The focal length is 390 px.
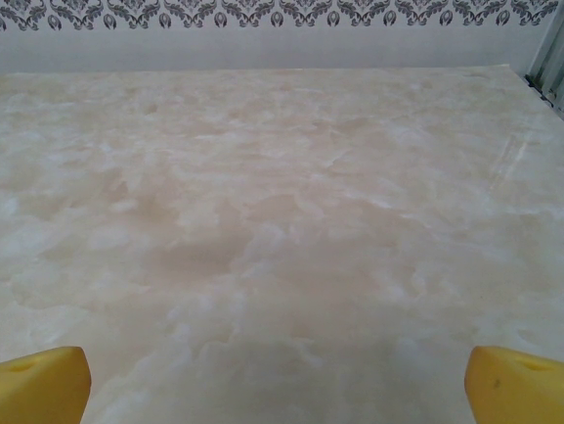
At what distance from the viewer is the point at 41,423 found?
75 millimetres

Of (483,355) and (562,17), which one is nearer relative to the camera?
(483,355)

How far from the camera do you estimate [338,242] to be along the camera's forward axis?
240 millimetres

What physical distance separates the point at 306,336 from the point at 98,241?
0.14 m

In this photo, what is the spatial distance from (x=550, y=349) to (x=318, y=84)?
0.985 feet

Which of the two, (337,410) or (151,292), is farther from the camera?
(151,292)

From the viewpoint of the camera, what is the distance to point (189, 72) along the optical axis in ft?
1.36

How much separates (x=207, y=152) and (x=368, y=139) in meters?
0.13

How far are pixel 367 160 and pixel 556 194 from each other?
0.14 meters

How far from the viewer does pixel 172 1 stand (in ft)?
1.30

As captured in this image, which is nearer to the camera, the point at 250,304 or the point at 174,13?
the point at 250,304

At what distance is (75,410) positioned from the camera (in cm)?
8.7

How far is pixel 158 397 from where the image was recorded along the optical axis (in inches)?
6.74

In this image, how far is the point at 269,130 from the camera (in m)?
0.33

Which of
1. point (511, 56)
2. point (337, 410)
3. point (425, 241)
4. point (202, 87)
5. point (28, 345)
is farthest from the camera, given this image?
point (511, 56)

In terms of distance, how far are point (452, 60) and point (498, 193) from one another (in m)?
0.23

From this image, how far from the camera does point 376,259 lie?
23.0 centimetres

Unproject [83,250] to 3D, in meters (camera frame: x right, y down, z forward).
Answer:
(-0.123, 0.024, 0.234)

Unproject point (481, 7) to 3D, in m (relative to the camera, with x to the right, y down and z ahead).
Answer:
(0.207, -0.212, 0.403)

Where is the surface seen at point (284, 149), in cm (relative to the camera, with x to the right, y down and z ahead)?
(0.2, -5.0, 31.2)

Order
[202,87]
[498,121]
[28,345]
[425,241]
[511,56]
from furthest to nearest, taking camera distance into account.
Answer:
[511,56] > [202,87] > [498,121] > [425,241] > [28,345]

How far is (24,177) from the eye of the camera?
11.27 inches
